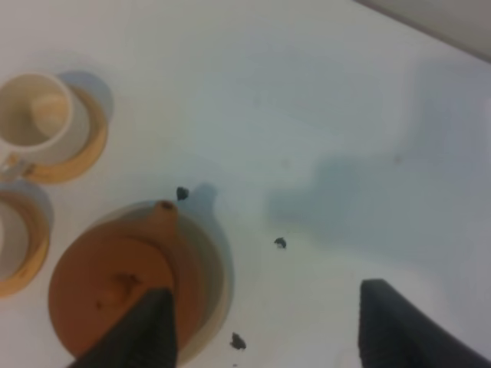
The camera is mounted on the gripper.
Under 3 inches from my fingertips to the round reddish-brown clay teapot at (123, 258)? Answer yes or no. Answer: no
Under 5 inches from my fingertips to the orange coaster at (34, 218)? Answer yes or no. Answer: no
